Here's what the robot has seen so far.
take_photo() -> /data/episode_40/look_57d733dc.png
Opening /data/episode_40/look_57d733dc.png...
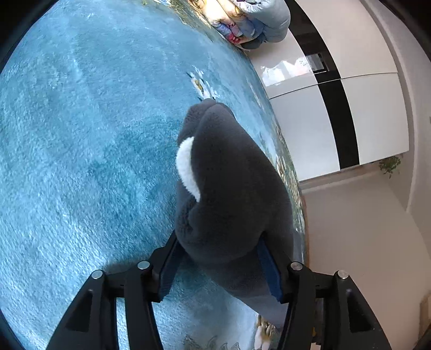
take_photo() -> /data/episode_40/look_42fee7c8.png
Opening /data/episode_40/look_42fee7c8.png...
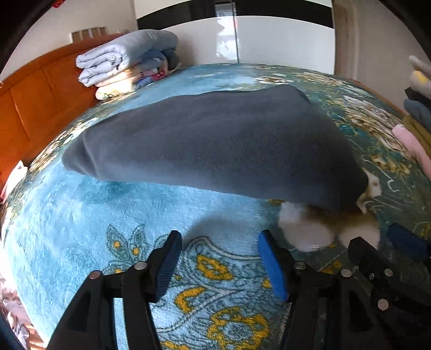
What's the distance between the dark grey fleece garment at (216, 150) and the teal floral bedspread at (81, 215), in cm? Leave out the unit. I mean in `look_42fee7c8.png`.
19.8
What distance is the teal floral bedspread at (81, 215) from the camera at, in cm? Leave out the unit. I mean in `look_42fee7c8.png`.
16.4
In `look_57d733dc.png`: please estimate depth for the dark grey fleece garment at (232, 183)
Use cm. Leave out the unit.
9.2
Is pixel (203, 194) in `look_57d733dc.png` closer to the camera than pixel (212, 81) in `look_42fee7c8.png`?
Yes
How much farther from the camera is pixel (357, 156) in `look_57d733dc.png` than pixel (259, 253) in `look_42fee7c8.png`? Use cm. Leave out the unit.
129.3
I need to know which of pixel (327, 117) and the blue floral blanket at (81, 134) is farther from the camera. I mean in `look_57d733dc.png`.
pixel (327, 117)
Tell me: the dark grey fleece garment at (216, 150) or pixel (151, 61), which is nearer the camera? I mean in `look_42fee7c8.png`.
dark grey fleece garment at (216, 150)
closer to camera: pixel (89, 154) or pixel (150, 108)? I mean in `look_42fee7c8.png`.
pixel (89, 154)
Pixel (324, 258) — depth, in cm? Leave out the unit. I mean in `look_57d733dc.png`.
186.5
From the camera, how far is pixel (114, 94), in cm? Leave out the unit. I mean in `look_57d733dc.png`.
10.5
